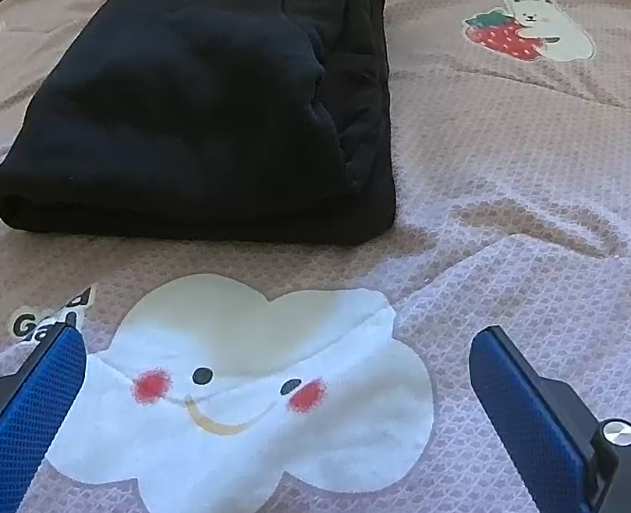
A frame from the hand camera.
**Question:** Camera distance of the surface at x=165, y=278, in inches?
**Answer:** 8.0 inches

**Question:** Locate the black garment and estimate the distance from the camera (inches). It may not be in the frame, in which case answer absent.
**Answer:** x=204, y=106, 8.0 inches

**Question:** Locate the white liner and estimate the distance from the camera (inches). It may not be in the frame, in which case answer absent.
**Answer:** absent

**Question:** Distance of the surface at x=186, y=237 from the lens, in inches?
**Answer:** 8.4 inches

